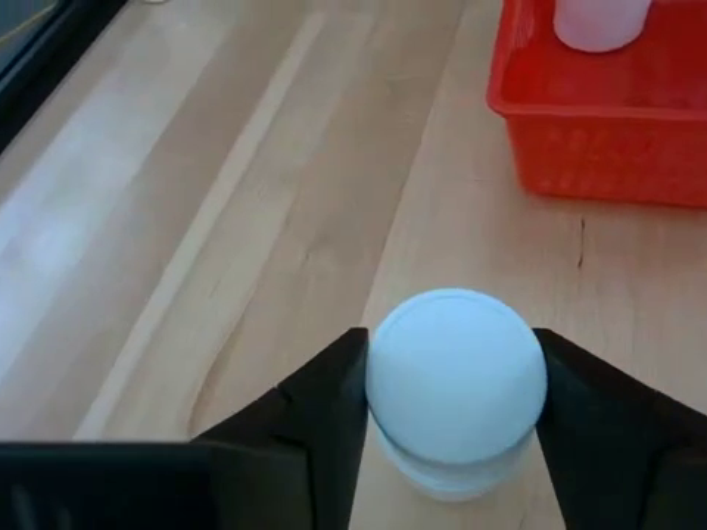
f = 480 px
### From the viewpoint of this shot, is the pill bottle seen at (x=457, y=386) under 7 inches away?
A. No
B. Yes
B

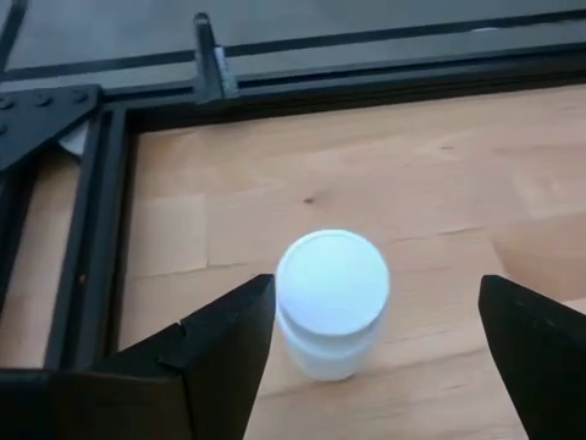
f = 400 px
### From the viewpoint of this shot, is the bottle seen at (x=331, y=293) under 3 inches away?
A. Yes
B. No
B

